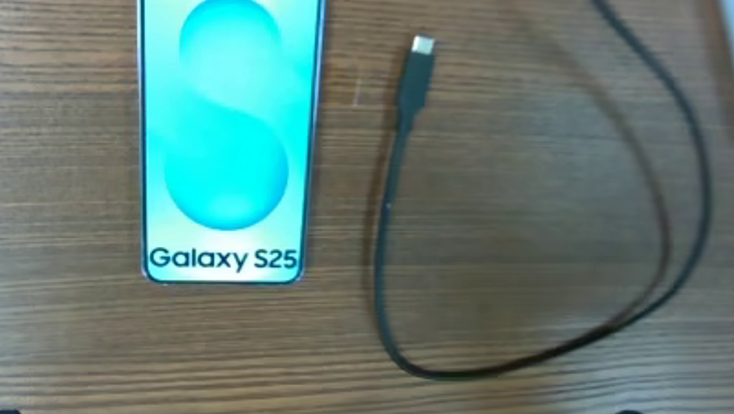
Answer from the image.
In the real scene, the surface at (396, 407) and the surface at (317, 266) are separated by four inches, point to point.
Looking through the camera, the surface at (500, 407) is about thirteen inches away.
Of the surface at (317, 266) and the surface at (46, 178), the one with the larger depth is the surface at (317, 266).
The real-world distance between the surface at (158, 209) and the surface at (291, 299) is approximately three inches.
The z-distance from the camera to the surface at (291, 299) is eleven inches.
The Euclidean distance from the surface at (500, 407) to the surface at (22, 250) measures ten inches.
